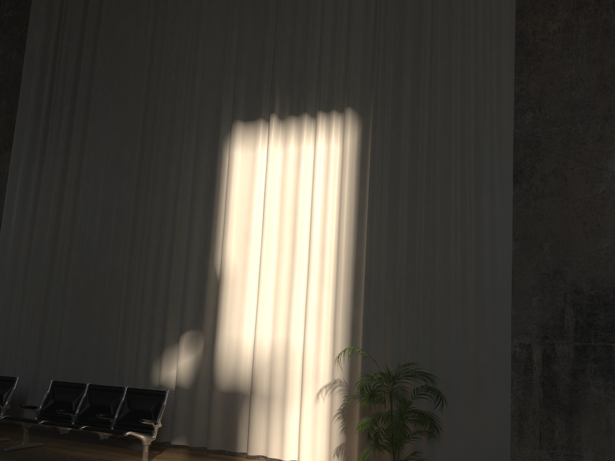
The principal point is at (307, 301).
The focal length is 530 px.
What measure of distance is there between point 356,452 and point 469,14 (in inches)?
208

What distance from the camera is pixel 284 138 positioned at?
6912 mm

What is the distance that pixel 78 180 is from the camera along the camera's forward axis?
8068mm

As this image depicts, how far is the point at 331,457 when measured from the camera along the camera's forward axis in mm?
6108

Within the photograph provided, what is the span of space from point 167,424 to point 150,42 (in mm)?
5581

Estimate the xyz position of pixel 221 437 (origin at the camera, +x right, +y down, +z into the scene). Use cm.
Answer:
(-108, 172, 669)

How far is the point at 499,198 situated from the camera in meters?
5.85

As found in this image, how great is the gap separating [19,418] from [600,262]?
6671mm

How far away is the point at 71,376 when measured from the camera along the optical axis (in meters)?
7.65

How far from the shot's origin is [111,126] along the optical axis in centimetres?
795

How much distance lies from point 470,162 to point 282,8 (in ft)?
11.1

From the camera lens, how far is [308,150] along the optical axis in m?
6.78

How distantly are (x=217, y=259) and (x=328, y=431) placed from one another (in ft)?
8.84

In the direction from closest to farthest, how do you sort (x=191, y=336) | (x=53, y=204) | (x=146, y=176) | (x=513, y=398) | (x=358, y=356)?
(x=513, y=398) < (x=358, y=356) < (x=191, y=336) < (x=146, y=176) < (x=53, y=204)

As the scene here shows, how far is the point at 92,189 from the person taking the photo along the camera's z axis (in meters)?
7.95

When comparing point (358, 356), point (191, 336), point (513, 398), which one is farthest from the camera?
point (191, 336)

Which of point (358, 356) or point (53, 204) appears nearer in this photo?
point (358, 356)

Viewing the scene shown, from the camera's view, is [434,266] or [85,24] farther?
[85,24]

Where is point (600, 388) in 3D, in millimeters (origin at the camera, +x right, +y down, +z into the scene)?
(2995, 889, 5399)

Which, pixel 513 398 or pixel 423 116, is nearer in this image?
pixel 513 398

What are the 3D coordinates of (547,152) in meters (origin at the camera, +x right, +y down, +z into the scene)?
(2.67, -1.66, 5.86)

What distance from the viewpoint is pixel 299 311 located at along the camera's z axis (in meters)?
6.55

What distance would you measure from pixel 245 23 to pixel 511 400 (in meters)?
6.00
